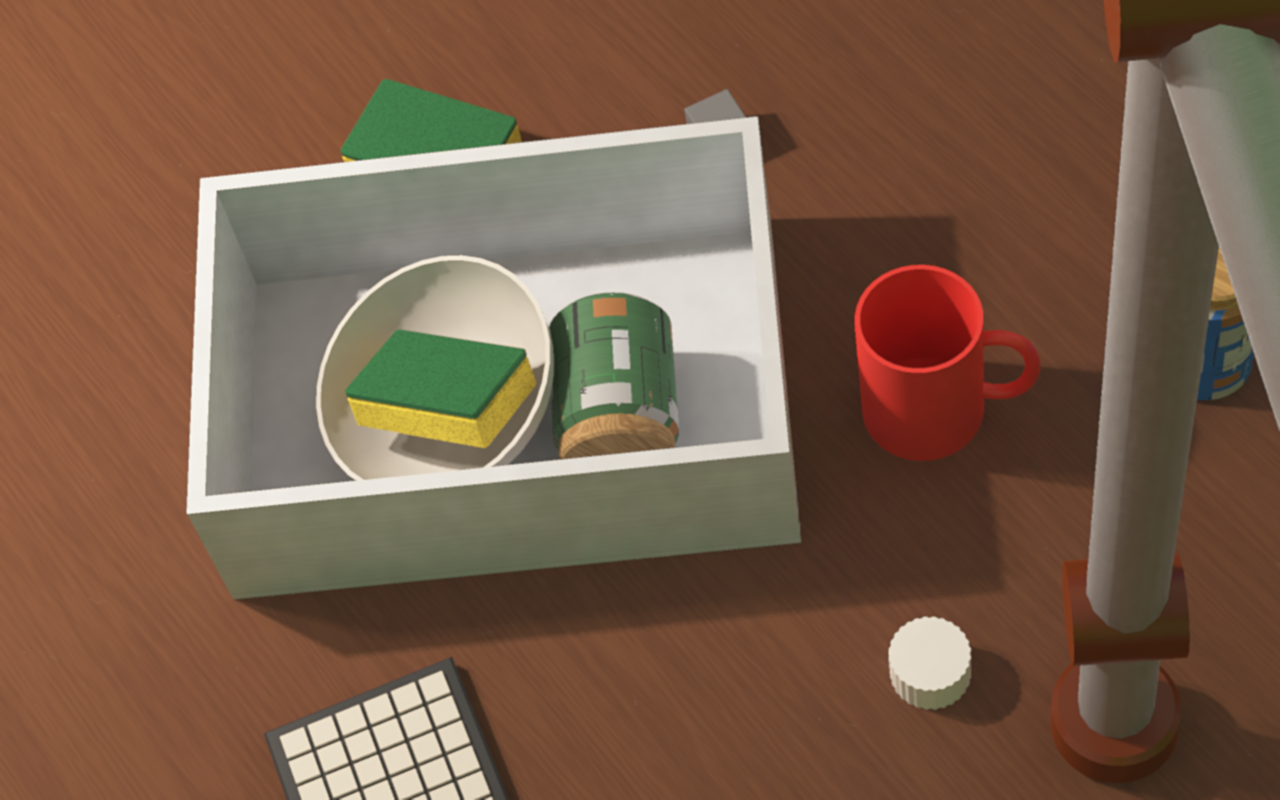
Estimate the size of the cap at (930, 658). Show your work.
Physical size ~ 5.6 cm
Edge pixels: (930, 618), (930, 708)
Size in pixels = 708 - 618 = 90 px
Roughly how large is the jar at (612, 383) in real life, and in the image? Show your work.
Physical size ~ 11.0 cm
Edge pixels: (606, 293), (617, 453)
Size in pixels = sqrt((617 - 606)**2 + (453 - 293)**2) = 160 px
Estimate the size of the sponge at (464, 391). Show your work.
Physical size ~ 11.3 cm
Edge pixels: (359, 374), (522, 401)
Size in pixels = sqrt((522 - 359)**2 + (401 - 374)**2) = 165 px
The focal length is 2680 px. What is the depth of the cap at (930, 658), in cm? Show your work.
Distance from the camera = focal length * physical size / size in pixels = 2680 * 5.6 / 90 = 166.8 cm
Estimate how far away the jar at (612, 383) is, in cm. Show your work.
Distance from the camera = focal length * physical size / size in pixels = 2680 * 11.0 / 160 = 184.2 cm
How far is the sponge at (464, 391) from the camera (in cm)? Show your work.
Distance from the camera = focal length * physical size / size in pixels = 2680 * 11.3 / 165 = 183.5 cm
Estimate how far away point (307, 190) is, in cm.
181.8
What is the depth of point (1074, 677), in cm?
165.0
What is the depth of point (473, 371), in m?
1.768
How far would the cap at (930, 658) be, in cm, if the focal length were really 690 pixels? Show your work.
Distance from the camera = focal length * physical size / size in pixels = 690 * 5.6 / 90 = 42.9 cm
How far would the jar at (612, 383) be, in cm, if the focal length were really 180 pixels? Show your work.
Distance from the camera = focal length * physical size / size in pixels = 180 * 11.0 / 160 = 12.4 cm
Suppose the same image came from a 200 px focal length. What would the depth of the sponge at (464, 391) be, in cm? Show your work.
Distance from the camera = focal length * physical size / size in pixels = 200 * 11.3 / 165 = 13.7 cm
